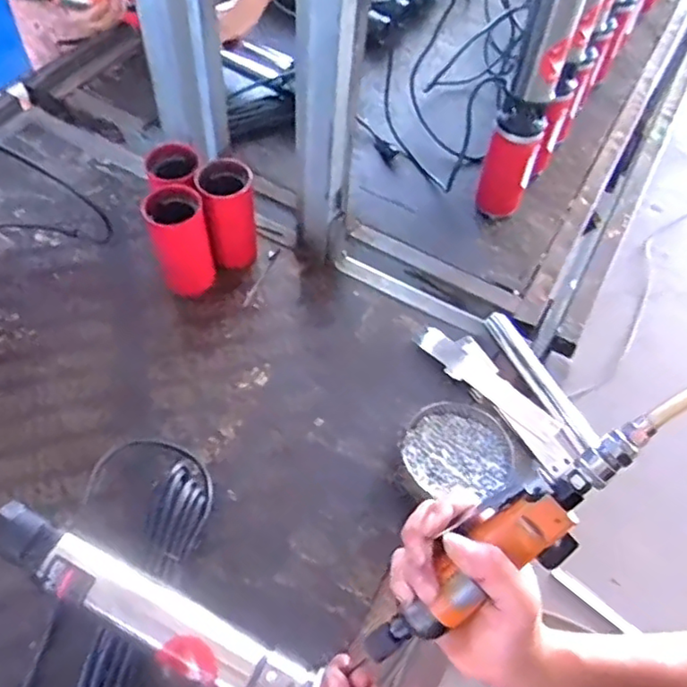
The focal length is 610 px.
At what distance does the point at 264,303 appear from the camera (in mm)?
933

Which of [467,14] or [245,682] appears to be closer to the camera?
[245,682]

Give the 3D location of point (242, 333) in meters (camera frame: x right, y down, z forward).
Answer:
(-0.148, -0.015, 0.903)

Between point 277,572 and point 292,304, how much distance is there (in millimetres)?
385

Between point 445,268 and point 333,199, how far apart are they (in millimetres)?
237

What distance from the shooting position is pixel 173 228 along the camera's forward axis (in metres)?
0.85

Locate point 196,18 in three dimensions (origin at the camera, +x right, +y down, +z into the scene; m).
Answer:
(-0.204, -0.452, 0.854)

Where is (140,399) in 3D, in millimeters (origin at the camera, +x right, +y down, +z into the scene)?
(-275, 76, 836)

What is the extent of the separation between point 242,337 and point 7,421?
32.5 centimetres

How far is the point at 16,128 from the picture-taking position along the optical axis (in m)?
1.13

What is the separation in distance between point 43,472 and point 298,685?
41.3cm

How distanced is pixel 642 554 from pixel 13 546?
163.6 cm

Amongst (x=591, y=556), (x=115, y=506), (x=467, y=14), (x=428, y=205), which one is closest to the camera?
(x=115, y=506)

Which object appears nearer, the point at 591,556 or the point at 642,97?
the point at 642,97

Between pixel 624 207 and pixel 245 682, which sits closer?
pixel 245 682

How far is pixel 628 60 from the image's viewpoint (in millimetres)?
1463

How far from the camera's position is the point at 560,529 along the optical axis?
0.38 meters

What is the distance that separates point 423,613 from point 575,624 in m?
1.29

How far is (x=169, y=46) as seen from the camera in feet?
2.64

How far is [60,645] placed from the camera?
2.210ft

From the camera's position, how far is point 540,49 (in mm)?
858

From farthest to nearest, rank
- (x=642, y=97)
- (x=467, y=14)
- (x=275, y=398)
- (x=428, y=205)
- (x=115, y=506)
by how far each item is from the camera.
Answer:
1. (x=467, y=14)
2. (x=642, y=97)
3. (x=428, y=205)
4. (x=275, y=398)
5. (x=115, y=506)

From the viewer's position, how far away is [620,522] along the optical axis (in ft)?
5.59
